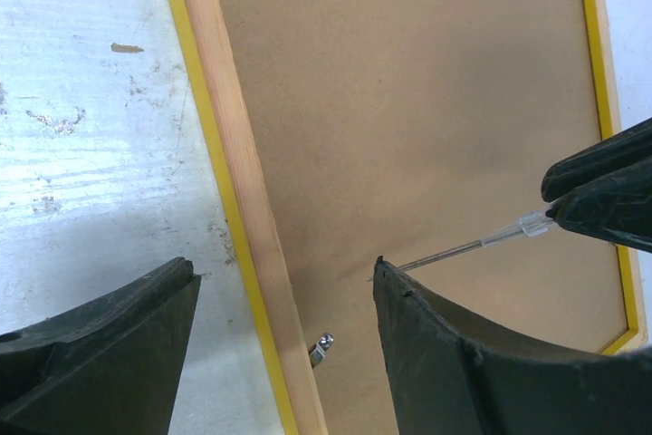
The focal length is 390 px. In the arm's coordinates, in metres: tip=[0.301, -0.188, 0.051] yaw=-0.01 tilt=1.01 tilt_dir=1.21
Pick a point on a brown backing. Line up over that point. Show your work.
Brown backing: at (418, 100)
Spot straight below the gripper: (244, 260)
Gap right in the image ≈ 0.110 m
Gap up in the image ≈ 0.094 m
Image right, in the arm's axes = (cos(yaw), sin(yaw)) = (cos(-0.01), sin(-0.01)) = (1.000, -0.010)
Image up, in the arm's axes = (-sin(yaw), cos(yaw)) = (0.010, 1.000)
Move = gap right × image right + gap up × image up = 0.110 × (1.000, -0.010) + 0.094 × (0.010, 1.000) = (0.111, 0.093) m
New position = tip + move = (0.301, -0.188) + (0.111, 0.093) = (0.412, -0.095) m
Distance to move = √(0.111² + 0.093²) = 0.145 m
Already lined up (within 0.02 m)? 0.145 ≥ 0.02, so no
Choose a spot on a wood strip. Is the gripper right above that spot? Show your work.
Wood strip: at (280, 294)
Spot straight below the gripper: (244, 260)
Gap right in the image ≈ 0.019 m
Gap up in the image ≈ -0.017 m
Image right, in the arm's axes = (cos(yaw), sin(yaw)) = (cos(-0.01), sin(-0.01)) = (1.000, -0.010)
Image up, in the arm's axes = (-sin(yaw), cos(yaw)) = (0.010, 1.000)
Move = gap right × image right + gap up × image up = 0.019 × (1.000, -0.010) + (-0.017) × (0.010, 1.000) = (0.019, -0.017) m
New position = tip + move = (0.301, -0.188) + (0.019, -0.017) = (0.320, -0.205) m
Distance to move = √(0.019² + (-0.017)²) = 0.025 m
Lined up (within 0.02 m)? 0.025 ≥ 0.02, so no
